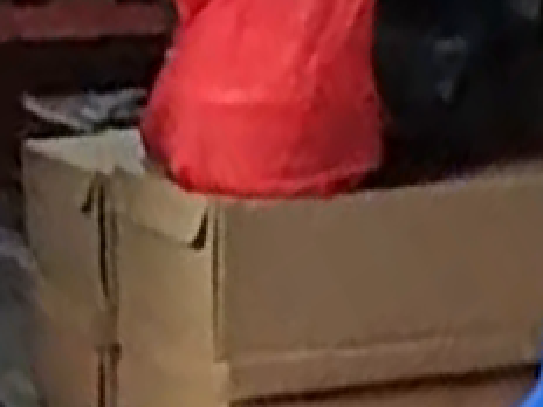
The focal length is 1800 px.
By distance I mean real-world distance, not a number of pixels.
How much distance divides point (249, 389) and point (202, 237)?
10.4cm

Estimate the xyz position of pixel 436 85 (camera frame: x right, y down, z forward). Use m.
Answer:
(0.111, -0.080, 1.219)

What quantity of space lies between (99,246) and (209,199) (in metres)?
0.17

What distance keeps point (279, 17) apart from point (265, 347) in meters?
0.21

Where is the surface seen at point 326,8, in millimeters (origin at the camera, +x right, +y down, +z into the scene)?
(35, -125, 1155)

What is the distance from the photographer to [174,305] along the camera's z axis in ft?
3.76

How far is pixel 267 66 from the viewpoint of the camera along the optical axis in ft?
3.77

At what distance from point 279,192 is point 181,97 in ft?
0.31

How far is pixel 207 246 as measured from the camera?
112.7 cm

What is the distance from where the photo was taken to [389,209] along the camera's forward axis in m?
1.21

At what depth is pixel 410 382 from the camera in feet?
4.03

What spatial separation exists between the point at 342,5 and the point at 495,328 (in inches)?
10.51

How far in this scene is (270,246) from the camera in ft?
3.75

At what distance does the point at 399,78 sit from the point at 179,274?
0.20 meters

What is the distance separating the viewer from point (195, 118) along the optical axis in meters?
1.15

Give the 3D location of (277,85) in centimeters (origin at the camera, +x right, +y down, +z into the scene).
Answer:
(0.4, -7.5, 114.9)

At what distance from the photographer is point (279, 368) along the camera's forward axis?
1.16 meters

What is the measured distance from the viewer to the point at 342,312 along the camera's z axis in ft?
3.90
